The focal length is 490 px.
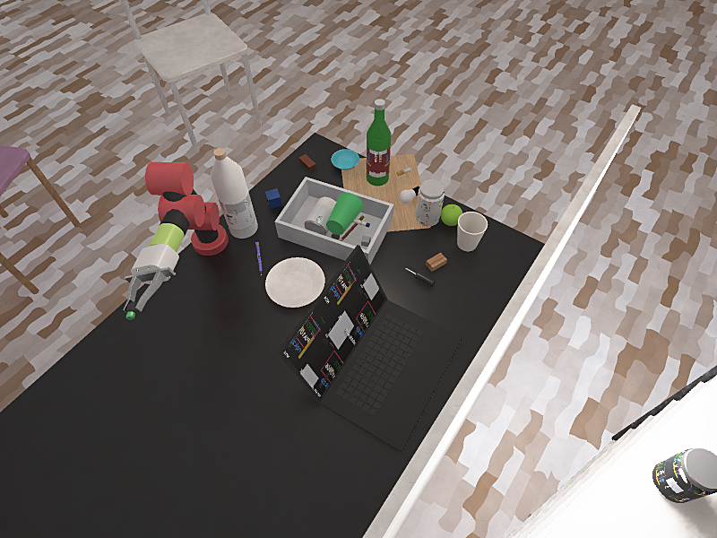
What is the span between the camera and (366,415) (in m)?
1.190

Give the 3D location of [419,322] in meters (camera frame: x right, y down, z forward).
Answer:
(0.166, 0.144, 1.331)

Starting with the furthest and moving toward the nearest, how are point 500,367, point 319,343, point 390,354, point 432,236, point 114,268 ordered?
point 114,268 → point 500,367 → point 432,236 → point 390,354 → point 319,343

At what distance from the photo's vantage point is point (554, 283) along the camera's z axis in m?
2.147

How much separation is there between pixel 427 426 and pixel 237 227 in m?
0.782

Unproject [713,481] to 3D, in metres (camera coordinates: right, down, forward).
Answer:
(0.662, 0.397, 0.917)

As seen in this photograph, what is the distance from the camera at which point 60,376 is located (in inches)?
49.94

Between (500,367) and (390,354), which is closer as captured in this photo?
(390,354)

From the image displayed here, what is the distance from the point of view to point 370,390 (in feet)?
4.016

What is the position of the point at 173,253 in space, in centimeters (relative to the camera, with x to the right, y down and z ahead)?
(-41.6, -3.5, 110.6)

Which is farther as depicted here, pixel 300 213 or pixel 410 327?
pixel 300 213

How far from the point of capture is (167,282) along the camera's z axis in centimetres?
142.8

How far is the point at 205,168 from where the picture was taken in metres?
2.574

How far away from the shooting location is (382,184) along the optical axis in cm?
163.0

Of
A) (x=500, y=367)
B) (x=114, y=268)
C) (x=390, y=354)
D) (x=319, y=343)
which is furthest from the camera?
(x=114, y=268)

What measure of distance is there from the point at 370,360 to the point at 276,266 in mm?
395

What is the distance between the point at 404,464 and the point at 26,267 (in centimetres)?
199.8

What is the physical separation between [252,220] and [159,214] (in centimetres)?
34.1

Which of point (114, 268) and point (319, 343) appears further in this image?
point (114, 268)

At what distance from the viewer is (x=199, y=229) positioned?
139.4 centimetres

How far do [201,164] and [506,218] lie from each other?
1.586m

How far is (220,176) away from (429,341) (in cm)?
70.9

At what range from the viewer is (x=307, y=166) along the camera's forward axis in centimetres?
166.8
